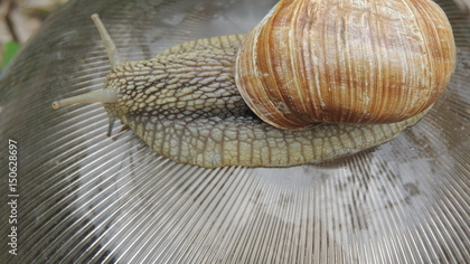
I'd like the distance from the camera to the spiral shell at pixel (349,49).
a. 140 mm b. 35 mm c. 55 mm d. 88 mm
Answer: a
